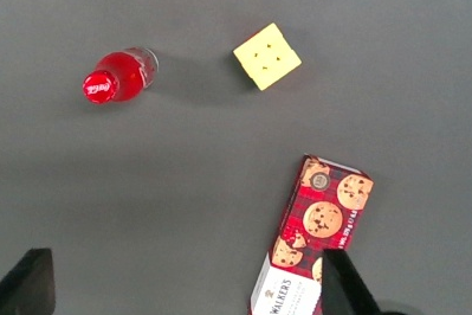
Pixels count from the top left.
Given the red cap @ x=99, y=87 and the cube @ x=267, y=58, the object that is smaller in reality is the red cap.
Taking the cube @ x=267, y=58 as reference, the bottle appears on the left side in the photo.
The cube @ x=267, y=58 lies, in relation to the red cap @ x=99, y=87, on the right side of it in the image.
